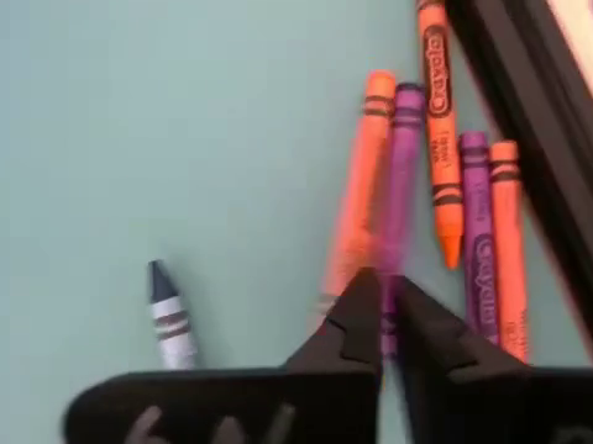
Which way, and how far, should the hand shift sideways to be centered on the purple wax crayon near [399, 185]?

0.3 centimeters right

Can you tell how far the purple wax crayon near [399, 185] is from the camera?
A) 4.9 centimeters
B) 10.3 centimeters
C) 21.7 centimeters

B) 10.3 centimeters

